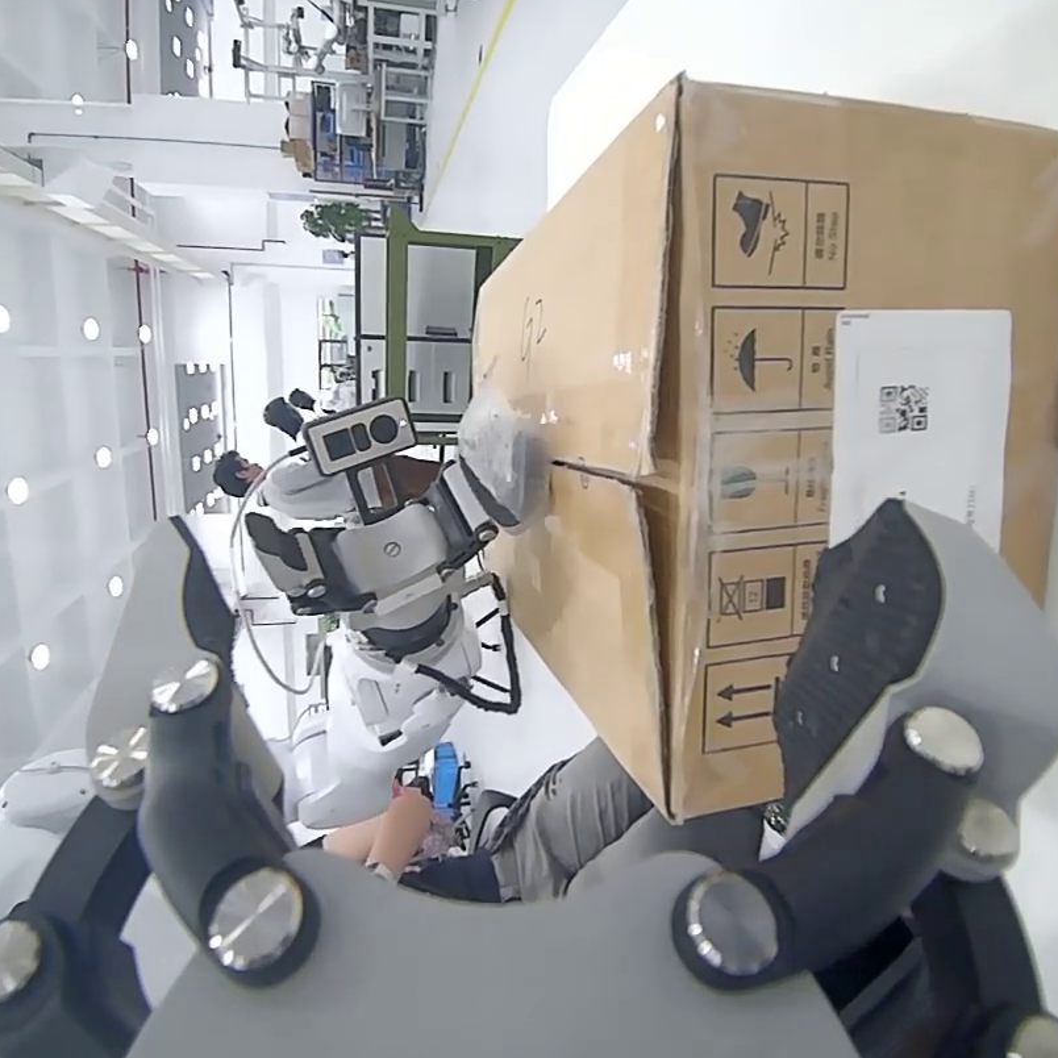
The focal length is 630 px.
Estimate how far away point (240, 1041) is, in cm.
4.8
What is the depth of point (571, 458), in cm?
28.1
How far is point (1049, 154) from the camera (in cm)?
21.1
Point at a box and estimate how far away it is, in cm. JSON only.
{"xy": [787, 312], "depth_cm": 19.4}
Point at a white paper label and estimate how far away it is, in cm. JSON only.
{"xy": [921, 395], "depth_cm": 21.0}
